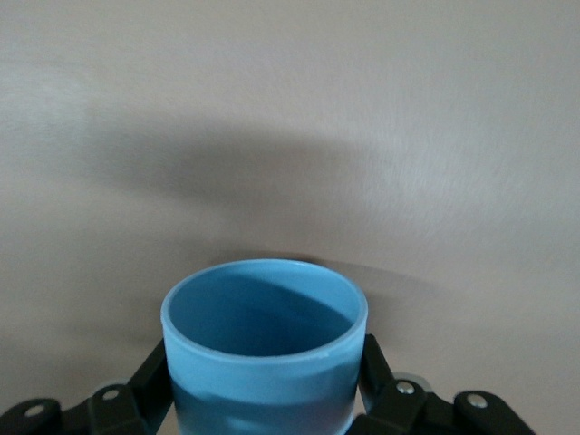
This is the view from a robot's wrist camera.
* **point (197,337) camera range:** 6.0 in
* **point (83,369) camera range:** 7.9 in
* **point (204,107) camera range:** 6.9 in
